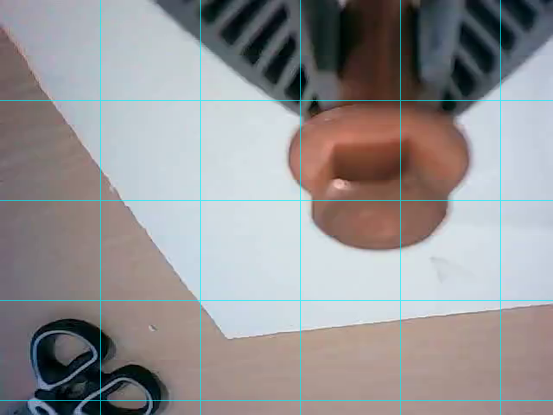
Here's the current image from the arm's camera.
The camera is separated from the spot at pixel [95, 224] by 9 inches.
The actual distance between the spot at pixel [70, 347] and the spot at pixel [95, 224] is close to 3 inches.
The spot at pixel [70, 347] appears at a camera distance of 8 inches.
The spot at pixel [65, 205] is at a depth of 9 inches.
